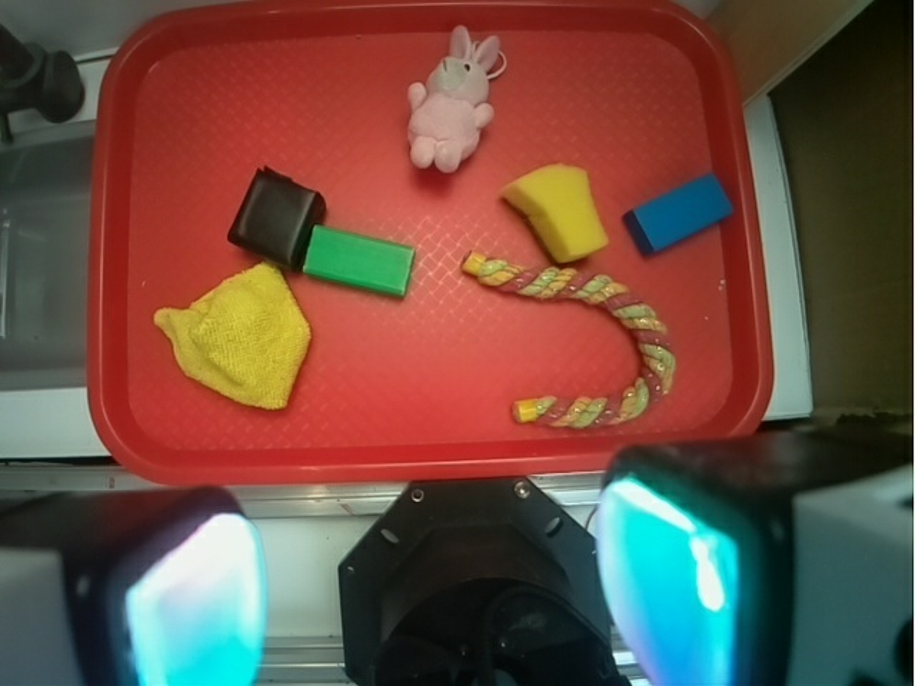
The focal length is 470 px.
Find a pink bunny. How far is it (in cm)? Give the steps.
Position in the image: (452, 102)
Edge pixels: (407, 93), (489, 103)
Apparent size = √((489 - 407)² + (103 - 93)²) = 83 px
Actual size ≈ 4.8 cm
Distance = focal length × actual size / apparent size = 470 × 4.8 / 83 = 27.2 cm
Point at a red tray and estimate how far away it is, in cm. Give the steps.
Position in the image: (428, 428)
Edge pixels: (92, 245), (758, 234)
Apparent size = √((758 - 92)² + (245 - 234)²) = 666 px
Actual size ≈ 39.9 cm
Distance = focal length × actual size / apparent size = 470 × 39.9 / 666 = 28.2 cm
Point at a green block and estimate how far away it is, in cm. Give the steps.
Position in the image: (358, 263)
Edge pixels: (307, 249), (410, 274)
Apparent size = √((410 - 307)² + (274 - 249)²) = 106 px
Actual size ≈ 6.0 cm
Distance = focal length × actual size / apparent size = 470 × 6.0 / 106 = 26.6 cm
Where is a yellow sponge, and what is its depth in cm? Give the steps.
Position in the image: (559, 212)
Edge pixels: (537, 169), (581, 257)
Apparent size = √((581 - 537)² + (257 - 169)²) = 98 px
Actual size ≈ 5.5 cm
Distance = focal length × actual size / apparent size = 470 × 5.5 / 98 = 26.4 cm
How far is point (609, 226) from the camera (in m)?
0.290
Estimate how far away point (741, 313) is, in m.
0.281
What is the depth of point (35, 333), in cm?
27.9
